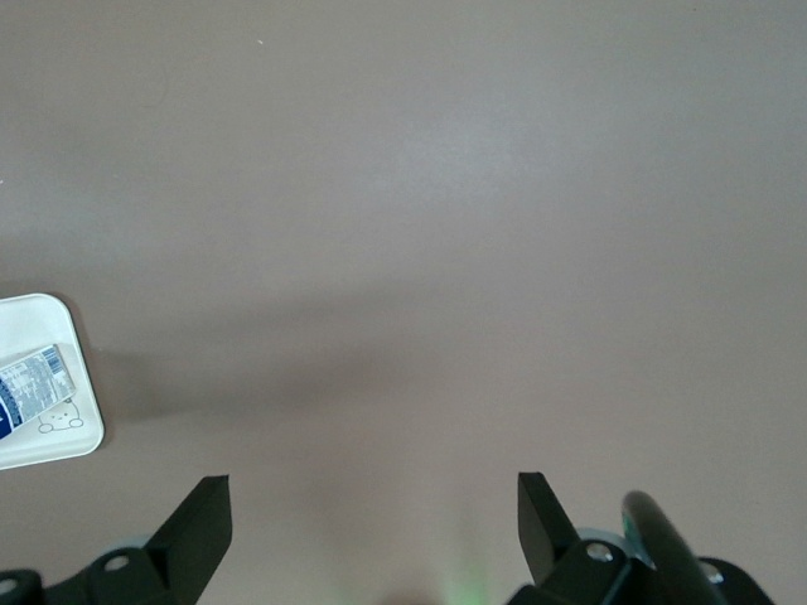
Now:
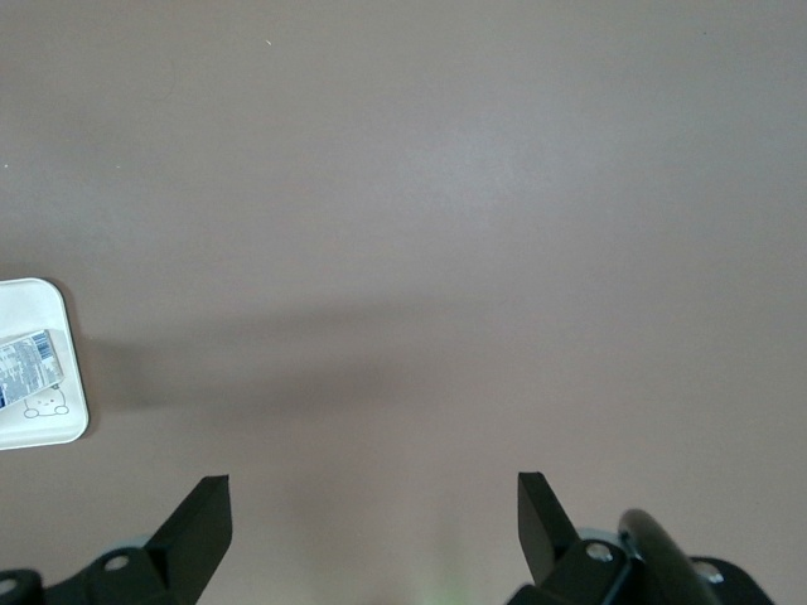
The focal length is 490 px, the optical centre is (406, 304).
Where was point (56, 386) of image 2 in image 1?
[68, 400]
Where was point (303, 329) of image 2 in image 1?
[312, 327]
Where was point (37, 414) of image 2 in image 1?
[51, 428]
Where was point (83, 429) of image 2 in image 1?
[99, 440]
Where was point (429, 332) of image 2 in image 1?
[438, 322]
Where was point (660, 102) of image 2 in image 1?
[653, 81]
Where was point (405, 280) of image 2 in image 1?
[411, 272]
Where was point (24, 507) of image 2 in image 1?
[45, 521]
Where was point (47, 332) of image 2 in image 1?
[56, 346]
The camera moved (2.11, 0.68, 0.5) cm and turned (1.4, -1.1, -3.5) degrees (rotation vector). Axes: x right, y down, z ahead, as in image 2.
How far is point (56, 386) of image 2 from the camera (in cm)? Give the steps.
Same point in image 1: (68, 400)
Lens distortion: small
With the camera's turn undone = (68, 400) rotated by (-1.4, 1.1, 3.5) degrees = (75, 391)
Shift in x = 75 − 56 = 19 px
Pixels from centre = 75 − 406 = -331 px
Depth = (focal length × move right − pixels from centre × move ahead) / shift = (490 × 2.11 − (-331) × 0.5) / 19 = (1033.9 − (-165.5)) / 19 = 1199.4 / 19 = 63.1 cm
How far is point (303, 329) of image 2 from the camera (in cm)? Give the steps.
Same point in image 1: (312, 327)
Lens distortion: small
With the camera's turn undone = (312, 327) rotated by (-1.4, 1.1, 3.5) degrees = (320, 333)
Shift in x = 320 − 303 = 17 px
Pixels from centre = 320 − 406 = -86 px
Depth = (focal length × move right − pixels from centre × move ahead) / shift = (490 × 2.11 − (-86) × 0.5) / 17 = (1033.9 − (-43)) / 17 = 1076.9 / 17 = 63.3 cm
